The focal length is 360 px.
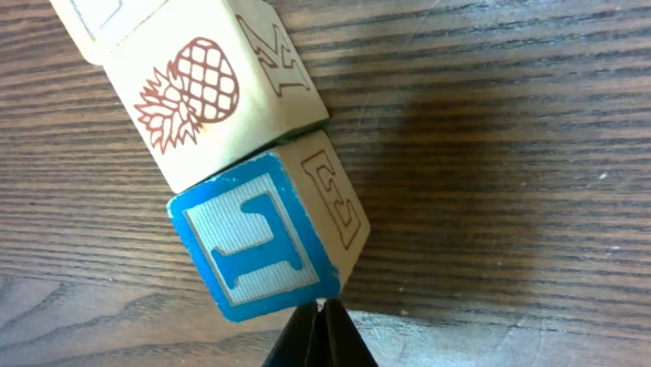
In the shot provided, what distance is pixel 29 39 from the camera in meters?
0.11

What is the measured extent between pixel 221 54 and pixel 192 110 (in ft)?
0.04

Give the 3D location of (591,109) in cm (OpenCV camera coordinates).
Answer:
(5.5, -1.5, 7.5)

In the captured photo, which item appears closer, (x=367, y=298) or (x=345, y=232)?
(x=345, y=232)

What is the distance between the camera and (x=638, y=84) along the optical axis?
7.2cm

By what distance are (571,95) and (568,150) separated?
0.01 metres

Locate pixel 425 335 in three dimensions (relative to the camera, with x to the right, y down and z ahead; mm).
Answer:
(28, 42, 99)

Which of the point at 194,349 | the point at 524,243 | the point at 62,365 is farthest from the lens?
the point at 62,365

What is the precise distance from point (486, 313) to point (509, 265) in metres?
0.01

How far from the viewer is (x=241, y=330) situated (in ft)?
0.39

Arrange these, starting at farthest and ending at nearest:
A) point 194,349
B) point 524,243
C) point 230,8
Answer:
point 194,349 > point 524,243 > point 230,8

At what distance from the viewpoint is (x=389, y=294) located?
0.324 feet

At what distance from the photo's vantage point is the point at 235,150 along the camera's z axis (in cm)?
6.8

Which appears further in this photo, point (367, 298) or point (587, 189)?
point (367, 298)

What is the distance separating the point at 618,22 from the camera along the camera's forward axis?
7.0 cm

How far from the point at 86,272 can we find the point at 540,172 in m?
0.15

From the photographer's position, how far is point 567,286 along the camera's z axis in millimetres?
85

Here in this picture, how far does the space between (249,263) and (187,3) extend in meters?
0.05

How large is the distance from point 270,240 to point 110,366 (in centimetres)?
12.3

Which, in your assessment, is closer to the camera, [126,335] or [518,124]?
[518,124]

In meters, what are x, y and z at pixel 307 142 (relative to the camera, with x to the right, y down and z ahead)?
(-0.004, -0.009, 0.080)

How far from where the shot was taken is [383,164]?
9.0cm

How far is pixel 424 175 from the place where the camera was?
0.289ft
